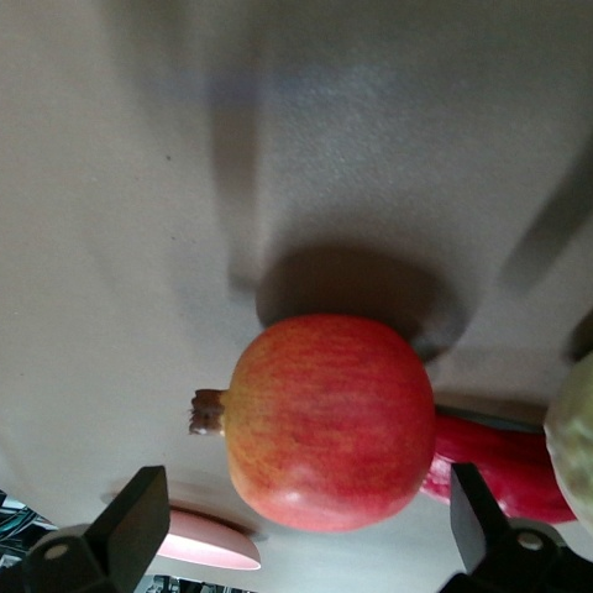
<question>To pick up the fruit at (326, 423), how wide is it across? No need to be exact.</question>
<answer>about 7 centimetres</answer>
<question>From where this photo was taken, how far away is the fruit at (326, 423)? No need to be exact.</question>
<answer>about 14 centimetres</answer>
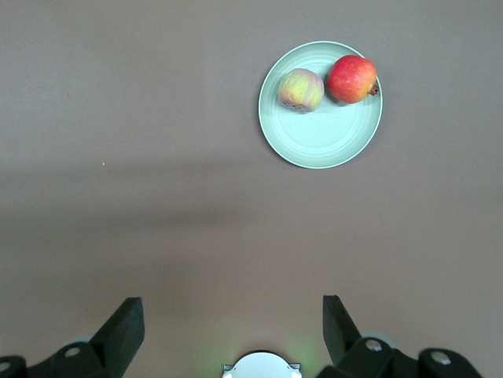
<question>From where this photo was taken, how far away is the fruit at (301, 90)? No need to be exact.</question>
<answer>about 49 centimetres</answer>
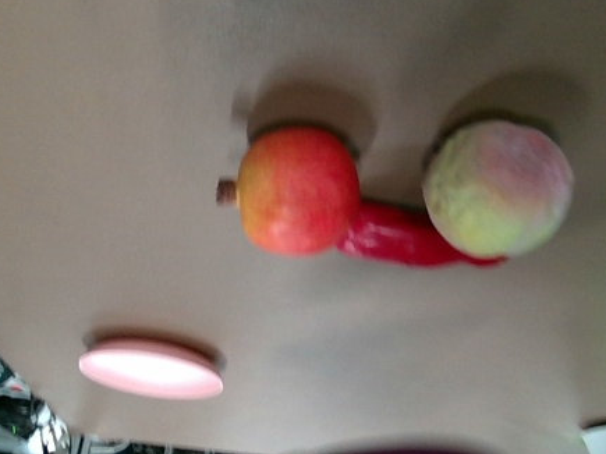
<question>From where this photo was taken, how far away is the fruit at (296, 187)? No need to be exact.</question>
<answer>about 30 centimetres</answer>
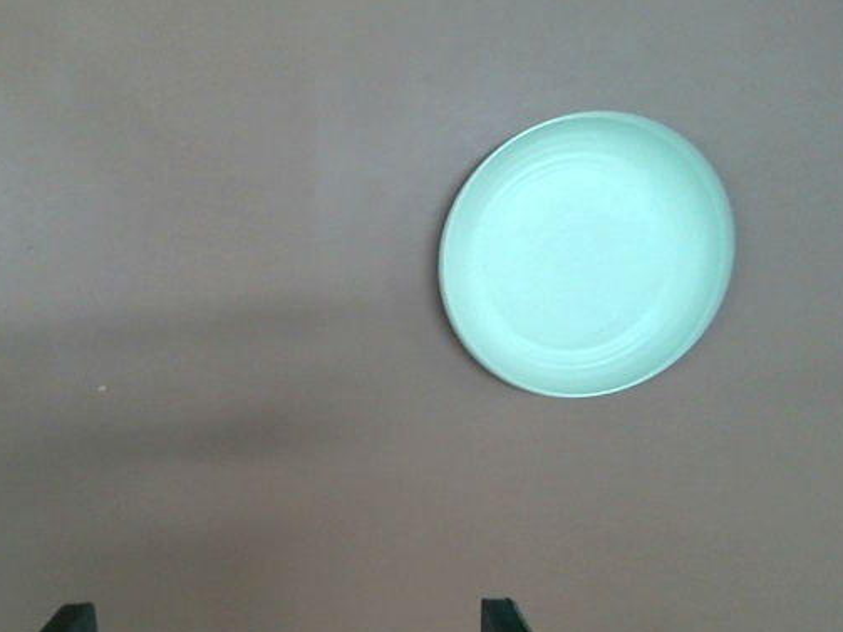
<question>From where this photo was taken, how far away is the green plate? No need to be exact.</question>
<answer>about 53 centimetres</answer>
